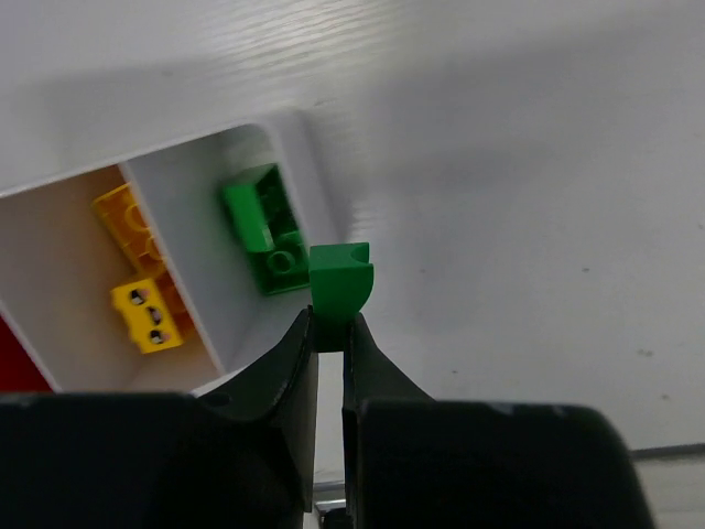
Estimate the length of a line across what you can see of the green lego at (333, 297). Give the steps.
Actual span ≈ 1.8 cm
Edge pixels: (312, 299), (369, 294)
Span in the image = √((369 − 312)² + (299 − 294)²) = 57 px
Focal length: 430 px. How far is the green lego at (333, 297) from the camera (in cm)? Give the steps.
Distance = focal length × actual span ÷ span in the image = 430 × 1.8 ÷ 57 = 13.6 cm
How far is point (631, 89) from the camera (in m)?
0.21
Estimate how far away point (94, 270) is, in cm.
18.7
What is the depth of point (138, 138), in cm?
23.0
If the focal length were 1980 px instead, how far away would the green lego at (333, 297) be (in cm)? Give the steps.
Distance = focal length × actual span ÷ span in the image = 1980 × 1.8 ÷ 57 = 62.5 cm
